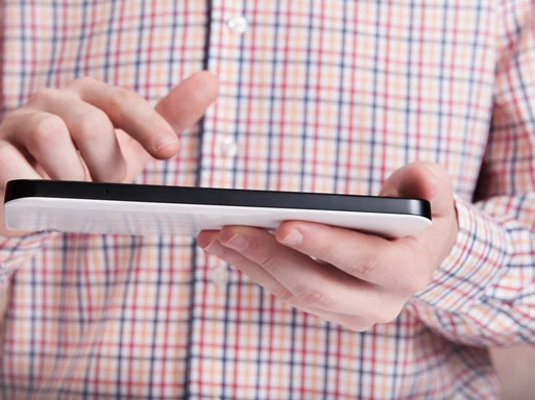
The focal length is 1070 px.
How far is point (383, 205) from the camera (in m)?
0.49
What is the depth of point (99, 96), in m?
0.61
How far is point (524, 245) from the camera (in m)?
0.71
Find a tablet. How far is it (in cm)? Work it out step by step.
Position in the image: (198, 210)
Endpoints: (4, 204), (430, 214)
Span in pixels = √((430 − 4)² + (214 − 204)²) = 426 px
Real span ≈ 19.7 cm
Depth = focal length × real span ÷ span in pixels = 1070 × 19.7 ÷ 426 = 49.5 cm
